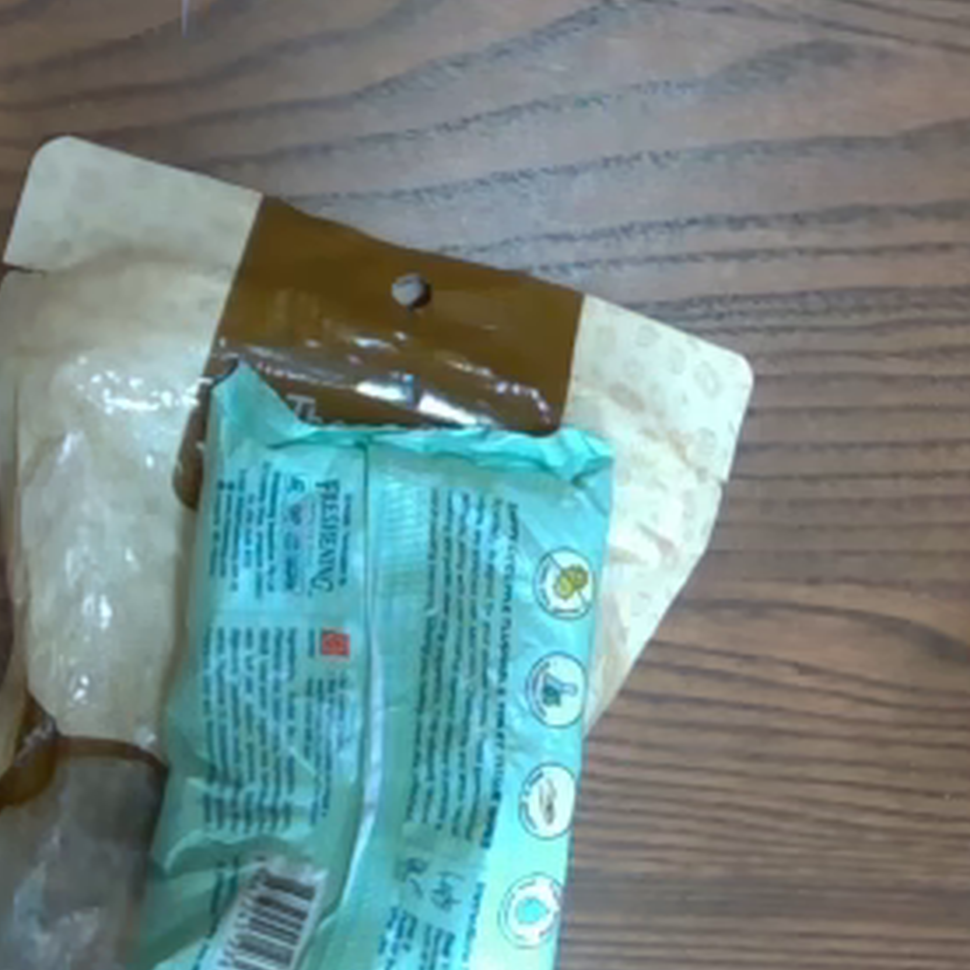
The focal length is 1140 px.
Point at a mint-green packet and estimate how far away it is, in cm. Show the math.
Pixel: (397, 562)
Edges: (170, 718), (579, 773)
Size in the image = √((579 - 170)² + (773 - 718)²) = 413 px
Real size ≈ 7.4 cm
Depth = focal length · real size / size in the image = 1140 · 7.4 / 413 = 20.4 cm
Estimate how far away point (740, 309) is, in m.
0.249
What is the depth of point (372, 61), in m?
0.229
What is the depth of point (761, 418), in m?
0.253
